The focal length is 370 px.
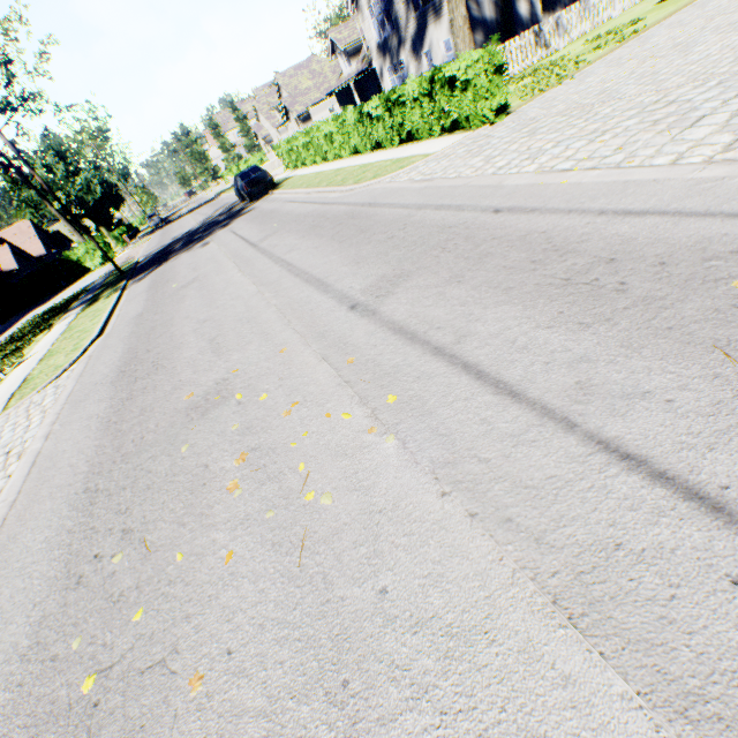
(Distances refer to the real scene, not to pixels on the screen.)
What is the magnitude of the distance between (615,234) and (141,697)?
17.8ft

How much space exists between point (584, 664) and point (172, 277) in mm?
15255

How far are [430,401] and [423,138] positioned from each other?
12.7m

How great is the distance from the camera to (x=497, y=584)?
1910mm

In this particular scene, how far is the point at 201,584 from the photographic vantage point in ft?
8.75

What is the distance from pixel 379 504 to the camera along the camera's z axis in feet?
8.41

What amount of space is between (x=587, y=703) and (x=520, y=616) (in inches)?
14.3

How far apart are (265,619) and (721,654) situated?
2209mm

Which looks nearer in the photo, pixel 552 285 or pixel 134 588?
pixel 134 588

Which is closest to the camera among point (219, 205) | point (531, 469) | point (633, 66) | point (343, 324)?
point (531, 469)

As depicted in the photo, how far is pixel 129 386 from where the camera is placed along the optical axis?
645 centimetres

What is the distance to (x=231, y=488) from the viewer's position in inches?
130

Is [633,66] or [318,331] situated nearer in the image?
[318,331]

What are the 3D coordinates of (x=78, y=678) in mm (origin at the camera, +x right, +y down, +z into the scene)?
(-1962, 2094, 2496)

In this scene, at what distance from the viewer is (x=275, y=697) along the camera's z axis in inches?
76.0

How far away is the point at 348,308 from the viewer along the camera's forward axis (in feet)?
17.1

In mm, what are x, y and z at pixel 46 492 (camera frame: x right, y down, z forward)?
(-4139, 1592, 4738)

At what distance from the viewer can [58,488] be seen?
15.4 feet

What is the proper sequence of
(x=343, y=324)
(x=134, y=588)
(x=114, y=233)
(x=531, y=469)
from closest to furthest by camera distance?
(x=531, y=469), (x=134, y=588), (x=343, y=324), (x=114, y=233)

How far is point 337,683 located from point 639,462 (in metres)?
1.99

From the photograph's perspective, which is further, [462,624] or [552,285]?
[552,285]

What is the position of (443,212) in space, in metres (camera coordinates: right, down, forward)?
(1.32, -2.78, 6.56)

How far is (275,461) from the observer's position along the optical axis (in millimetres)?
3357
